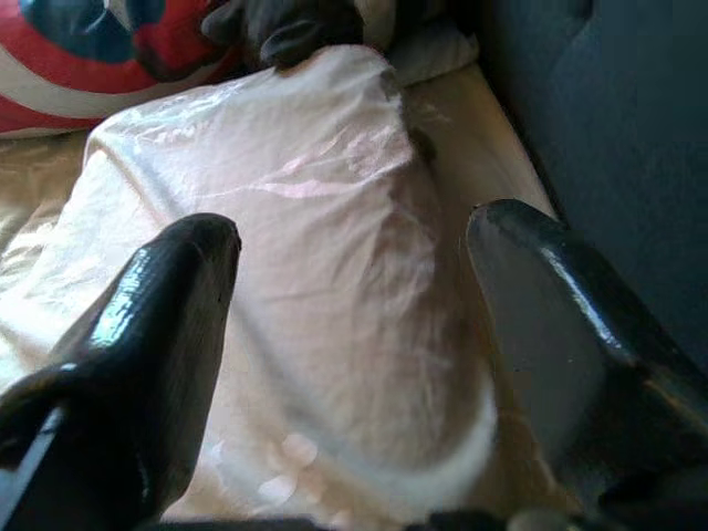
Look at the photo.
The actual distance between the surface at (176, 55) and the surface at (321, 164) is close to 33.3 cm.
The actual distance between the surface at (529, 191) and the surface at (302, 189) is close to 26.3 cm.
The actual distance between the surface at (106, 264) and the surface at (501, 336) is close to 33.1 cm.
